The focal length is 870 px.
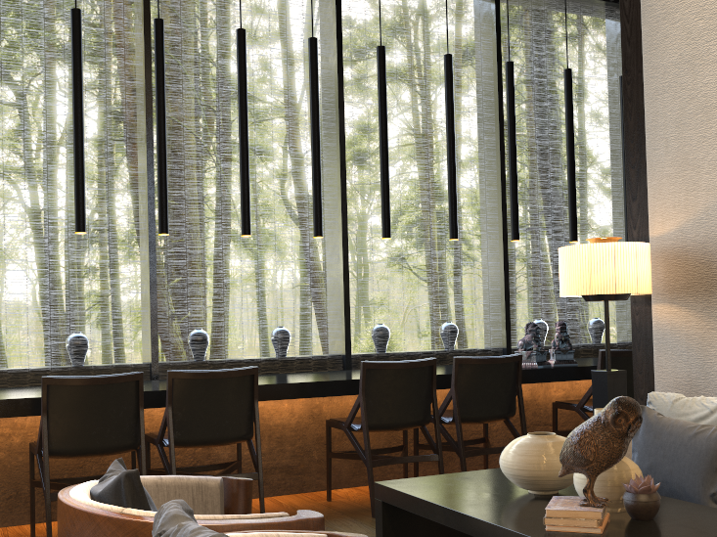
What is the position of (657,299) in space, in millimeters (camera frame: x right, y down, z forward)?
(1295, 136, 3732)

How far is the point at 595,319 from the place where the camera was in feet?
25.7

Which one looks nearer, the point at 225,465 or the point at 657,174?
the point at 657,174

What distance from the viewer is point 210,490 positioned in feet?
8.60

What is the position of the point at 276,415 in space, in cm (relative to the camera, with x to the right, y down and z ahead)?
(-50, 89, 522)

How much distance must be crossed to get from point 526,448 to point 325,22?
522 centimetres

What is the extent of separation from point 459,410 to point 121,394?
1.86 m

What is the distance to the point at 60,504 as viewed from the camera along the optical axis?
215cm

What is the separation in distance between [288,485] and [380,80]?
2653 mm

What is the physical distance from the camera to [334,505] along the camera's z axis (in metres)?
4.87

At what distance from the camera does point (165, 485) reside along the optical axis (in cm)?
259

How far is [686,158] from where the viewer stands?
3.60 metres

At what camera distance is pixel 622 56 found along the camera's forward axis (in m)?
3.92

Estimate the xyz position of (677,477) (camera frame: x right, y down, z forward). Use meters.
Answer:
(1.03, 0.68, 2.76)

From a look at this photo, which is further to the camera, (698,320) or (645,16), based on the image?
(645,16)

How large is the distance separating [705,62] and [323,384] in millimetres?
2653

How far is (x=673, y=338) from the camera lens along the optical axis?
3.65 m

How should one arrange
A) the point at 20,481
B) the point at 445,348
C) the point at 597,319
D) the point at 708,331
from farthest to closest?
1. the point at 597,319
2. the point at 445,348
3. the point at 20,481
4. the point at 708,331

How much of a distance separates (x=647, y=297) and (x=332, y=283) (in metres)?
3.35

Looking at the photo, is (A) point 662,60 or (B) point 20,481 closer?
(A) point 662,60

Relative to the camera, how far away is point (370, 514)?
182 inches

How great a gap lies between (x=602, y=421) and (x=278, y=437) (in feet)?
11.3

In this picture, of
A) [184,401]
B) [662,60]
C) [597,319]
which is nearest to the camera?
[662,60]
